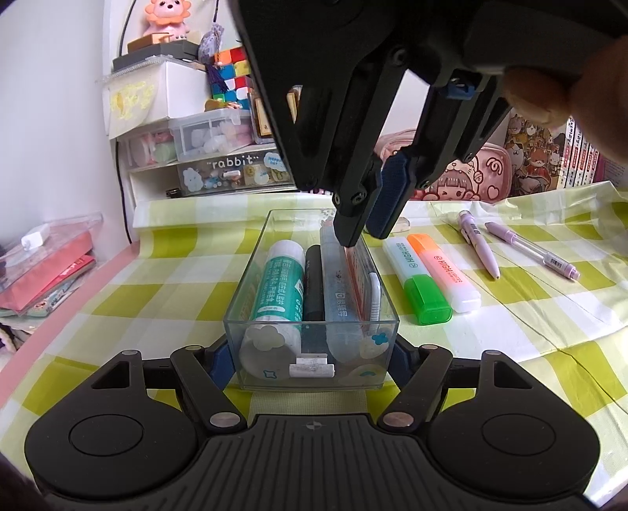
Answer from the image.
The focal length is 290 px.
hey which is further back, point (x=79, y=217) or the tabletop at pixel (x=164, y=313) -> point (x=79, y=217)
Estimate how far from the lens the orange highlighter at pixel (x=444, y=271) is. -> approximately 205 mm
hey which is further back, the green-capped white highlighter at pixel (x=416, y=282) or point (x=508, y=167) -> point (x=508, y=167)
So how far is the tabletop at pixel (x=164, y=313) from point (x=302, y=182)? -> approximately 167 mm
